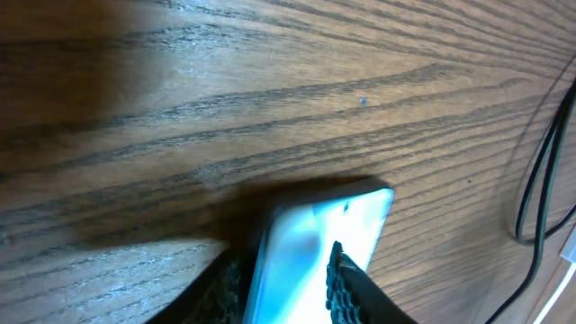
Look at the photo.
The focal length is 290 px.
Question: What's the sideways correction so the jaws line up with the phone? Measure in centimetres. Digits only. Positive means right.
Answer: +2.0

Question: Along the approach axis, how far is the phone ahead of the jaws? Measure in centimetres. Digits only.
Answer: 1.8

